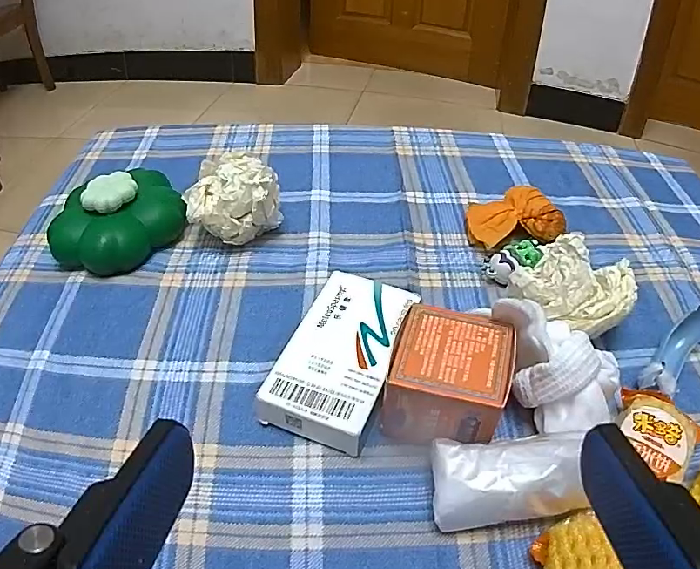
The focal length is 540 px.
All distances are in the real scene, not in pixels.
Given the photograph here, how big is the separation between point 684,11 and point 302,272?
2.016 meters

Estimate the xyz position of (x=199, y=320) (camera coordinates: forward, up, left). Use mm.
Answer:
(286, -19, 83)

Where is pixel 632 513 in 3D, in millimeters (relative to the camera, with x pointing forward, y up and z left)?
(78, -41, -49)

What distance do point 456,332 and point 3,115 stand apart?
234.1cm

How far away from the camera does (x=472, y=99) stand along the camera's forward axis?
183.4cm

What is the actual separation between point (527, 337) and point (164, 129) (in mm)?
373

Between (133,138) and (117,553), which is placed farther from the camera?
(133,138)

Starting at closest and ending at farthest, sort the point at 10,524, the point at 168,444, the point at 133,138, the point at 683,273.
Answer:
1. the point at 168,444
2. the point at 10,524
3. the point at 683,273
4. the point at 133,138

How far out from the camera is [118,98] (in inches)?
73.13

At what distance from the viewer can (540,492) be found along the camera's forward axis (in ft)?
0.599

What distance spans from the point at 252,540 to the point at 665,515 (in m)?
0.170

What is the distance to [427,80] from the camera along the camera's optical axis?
1947mm

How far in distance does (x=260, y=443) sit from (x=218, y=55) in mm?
1930

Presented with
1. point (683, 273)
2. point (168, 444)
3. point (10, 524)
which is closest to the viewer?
point (168, 444)

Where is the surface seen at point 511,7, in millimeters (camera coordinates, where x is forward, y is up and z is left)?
(1625, 967, -548)

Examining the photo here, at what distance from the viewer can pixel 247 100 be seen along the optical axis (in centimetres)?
179.9

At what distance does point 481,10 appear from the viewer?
5.689 ft

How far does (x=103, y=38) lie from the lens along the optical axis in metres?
1.877

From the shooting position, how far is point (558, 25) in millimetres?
1519

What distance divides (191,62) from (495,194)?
6.086 ft

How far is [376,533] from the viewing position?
0.658ft

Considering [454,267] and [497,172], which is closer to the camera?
[454,267]

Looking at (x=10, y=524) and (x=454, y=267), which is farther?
(x=454, y=267)
